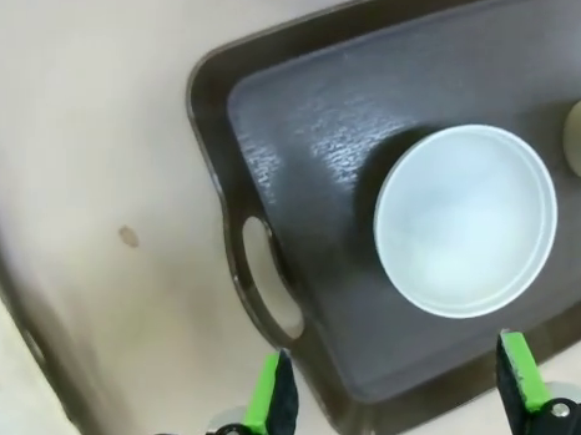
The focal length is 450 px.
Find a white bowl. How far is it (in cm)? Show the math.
Pixel: (466, 203)
Endpoints: (465, 126), (465, 317)
Span in pixels = 317 − 126 = 191 px
Actual span ≈ 12.3 cm
Depth = focal length × actual span / span in pixels = 450 × 12.3 / 191 = 29.0 cm
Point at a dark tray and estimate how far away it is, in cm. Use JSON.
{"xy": [306, 107], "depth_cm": 28.4}
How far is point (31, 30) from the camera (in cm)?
21.9
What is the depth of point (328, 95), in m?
0.287
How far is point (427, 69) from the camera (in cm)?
30.2
